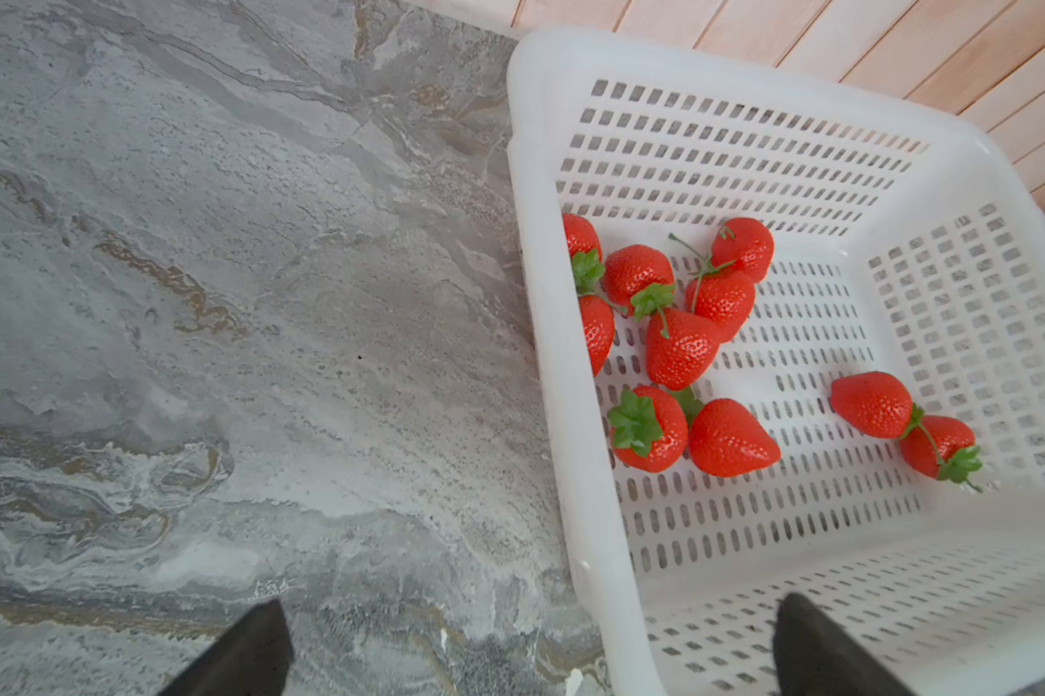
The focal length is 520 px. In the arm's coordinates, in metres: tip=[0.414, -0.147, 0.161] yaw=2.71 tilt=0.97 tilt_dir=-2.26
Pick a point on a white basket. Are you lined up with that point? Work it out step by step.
White basket: at (922, 283)
Spot straight below the gripper: (409, 608)
Gap right in the image: about 0.315 m
Gap up in the image: about 0.179 m
Image right, in the arm's axes = (cos(yaw), sin(yaw)) = (cos(2.71), sin(2.71)) = (-0.908, 0.418)
Image up, in the arm's axes = (-sin(yaw), cos(yaw)) = (-0.418, -0.908)
Move = gap right * image right + gap up * image up = 0.315 * (-0.908, 0.418) + 0.179 * (-0.418, -0.908) = (-0.361, -0.031) m
New position = tip + move = (0.414, -0.147) + (-0.361, -0.031) = (0.053, -0.178) m
Distance to move = sqrt((-0.361)^2 + (-0.031)^2) = 0.362 m
Lined up (within 0.02 m)? 0.362 >= 0.02, so no
